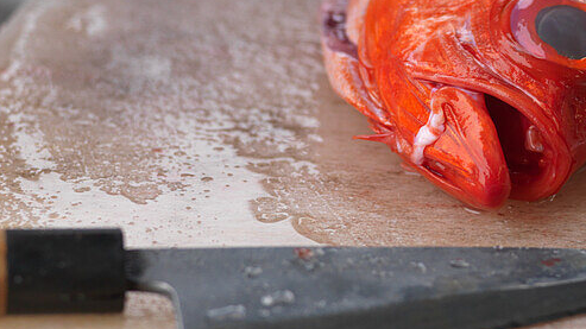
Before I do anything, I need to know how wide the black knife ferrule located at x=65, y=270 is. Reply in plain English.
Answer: Around 2.3 cm across.
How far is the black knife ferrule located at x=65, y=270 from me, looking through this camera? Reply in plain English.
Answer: Estimated at 55.1 cm.
